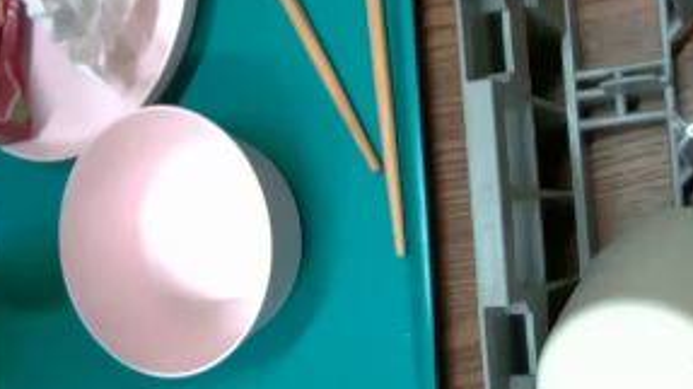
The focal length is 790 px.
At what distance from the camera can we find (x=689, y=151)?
248 millimetres

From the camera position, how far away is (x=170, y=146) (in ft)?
1.22

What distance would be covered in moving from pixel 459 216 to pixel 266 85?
0.11m

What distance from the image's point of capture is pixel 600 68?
30.6 cm

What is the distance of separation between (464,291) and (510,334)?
0.346 ft

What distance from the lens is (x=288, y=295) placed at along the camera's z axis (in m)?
0.36

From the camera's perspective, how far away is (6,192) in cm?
46.7

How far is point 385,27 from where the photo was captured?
0.35 meters

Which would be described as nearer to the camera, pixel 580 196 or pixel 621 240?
pixel 621 240

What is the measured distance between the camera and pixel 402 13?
33.9cm

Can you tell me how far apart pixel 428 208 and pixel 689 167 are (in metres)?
0.10

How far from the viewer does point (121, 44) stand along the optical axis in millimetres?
404

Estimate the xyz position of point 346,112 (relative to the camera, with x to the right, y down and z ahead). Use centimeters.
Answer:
(0.1, -3.6, 35.4)

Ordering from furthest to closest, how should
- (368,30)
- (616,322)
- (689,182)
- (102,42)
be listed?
(102,42)
(368,30)
(689,182)
(616,322)

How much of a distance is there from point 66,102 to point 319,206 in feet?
0.54

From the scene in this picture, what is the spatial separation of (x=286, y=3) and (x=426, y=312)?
0.15 meters

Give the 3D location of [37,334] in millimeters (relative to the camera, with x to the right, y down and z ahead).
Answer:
(-178, 82, 456)

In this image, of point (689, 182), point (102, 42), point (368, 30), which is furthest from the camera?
point (102, 42)

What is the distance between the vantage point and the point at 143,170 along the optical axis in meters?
0.38

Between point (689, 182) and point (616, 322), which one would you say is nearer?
point (616, 322)

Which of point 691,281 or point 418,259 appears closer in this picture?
point 691,281

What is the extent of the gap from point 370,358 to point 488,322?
0.14 metres

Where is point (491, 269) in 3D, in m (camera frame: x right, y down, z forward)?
(0.042, 0.022, 0.224)
